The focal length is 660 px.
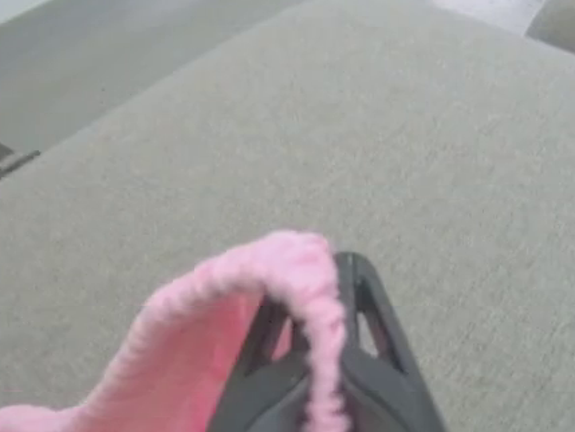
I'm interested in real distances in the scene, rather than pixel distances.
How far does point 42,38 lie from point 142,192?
877mm

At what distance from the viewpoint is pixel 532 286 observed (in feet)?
0.99

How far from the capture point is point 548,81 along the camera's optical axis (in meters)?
0.43

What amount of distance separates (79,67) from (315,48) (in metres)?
0.70

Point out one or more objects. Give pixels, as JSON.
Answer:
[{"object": "gathered waistband", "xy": [311, 305]}]

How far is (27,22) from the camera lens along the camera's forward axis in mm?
1137

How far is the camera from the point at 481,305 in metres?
0.29

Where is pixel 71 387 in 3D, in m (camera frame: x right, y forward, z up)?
(-0.086, 0.261, -0.068)

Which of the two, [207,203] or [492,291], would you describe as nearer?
[492,291]

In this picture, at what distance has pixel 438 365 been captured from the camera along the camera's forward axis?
0.27 metres

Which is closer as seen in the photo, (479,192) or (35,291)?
(35,291)

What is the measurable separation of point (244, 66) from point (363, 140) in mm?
114

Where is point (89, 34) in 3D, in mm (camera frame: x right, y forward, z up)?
(-336, 1118, 310)

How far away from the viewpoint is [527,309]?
292 millimetres

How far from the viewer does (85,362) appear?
269mm

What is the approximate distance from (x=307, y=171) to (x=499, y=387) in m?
0.15

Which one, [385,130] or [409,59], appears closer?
[385,130]

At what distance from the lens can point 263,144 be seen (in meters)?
0.38
